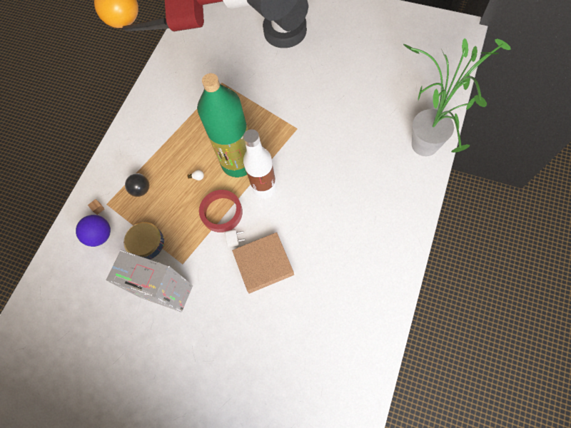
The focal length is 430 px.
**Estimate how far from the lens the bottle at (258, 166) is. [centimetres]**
It's about 90.1 cm away.

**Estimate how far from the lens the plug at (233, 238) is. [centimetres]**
It's about 99.0 cm away.

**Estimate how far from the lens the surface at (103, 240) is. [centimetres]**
It's about 98.9 cm away.

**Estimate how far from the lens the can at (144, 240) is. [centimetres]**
It's about 98.2 cm away.

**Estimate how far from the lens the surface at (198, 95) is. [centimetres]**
It's about 116.5 cm away.

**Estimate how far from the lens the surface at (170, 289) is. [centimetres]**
It's about 85.5 cm away.

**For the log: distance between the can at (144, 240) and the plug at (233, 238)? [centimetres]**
That's roughly 19.9 cm.

